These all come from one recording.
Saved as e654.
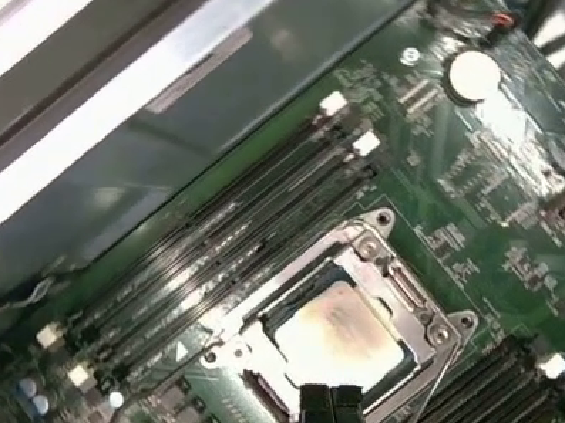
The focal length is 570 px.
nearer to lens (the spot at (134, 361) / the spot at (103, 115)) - The spot at (103, 115).
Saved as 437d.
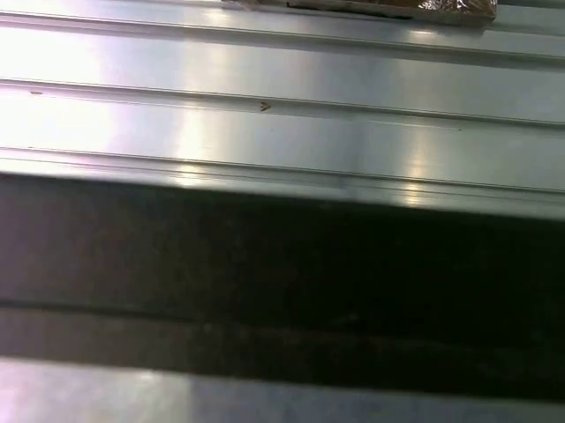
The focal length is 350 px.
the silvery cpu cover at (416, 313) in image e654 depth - 23.6 centimeters.
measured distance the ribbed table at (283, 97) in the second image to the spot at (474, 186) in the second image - 12.0 centimeters.
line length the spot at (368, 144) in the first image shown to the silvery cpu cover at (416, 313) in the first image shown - 7.4 centimeters.
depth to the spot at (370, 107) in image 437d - 20.1 centimeters.
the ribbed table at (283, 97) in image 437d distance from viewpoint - 20.3 centimeters.
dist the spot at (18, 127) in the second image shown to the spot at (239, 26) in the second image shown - 14.1 centimeters.
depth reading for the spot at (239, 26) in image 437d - 20.5 centimeters.
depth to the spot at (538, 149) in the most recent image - 20.0 centimeters.
